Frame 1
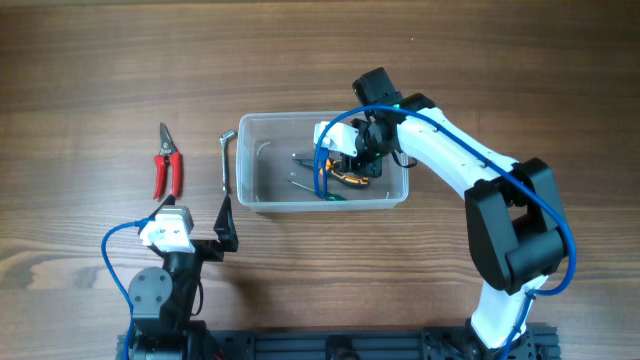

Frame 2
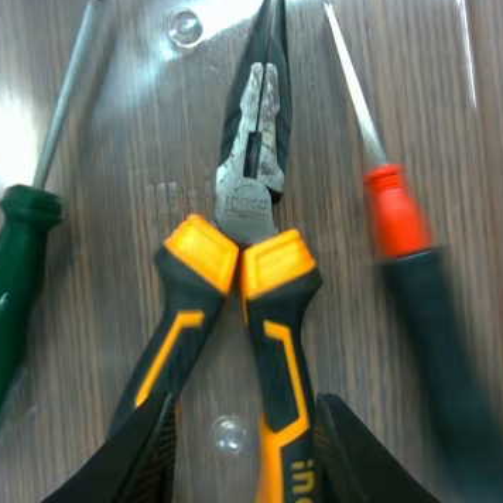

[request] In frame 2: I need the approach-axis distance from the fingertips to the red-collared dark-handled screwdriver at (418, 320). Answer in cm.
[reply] 3.6 centimetres
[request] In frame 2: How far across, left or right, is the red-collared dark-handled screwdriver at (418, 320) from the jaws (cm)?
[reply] right by 4.8 centimetres
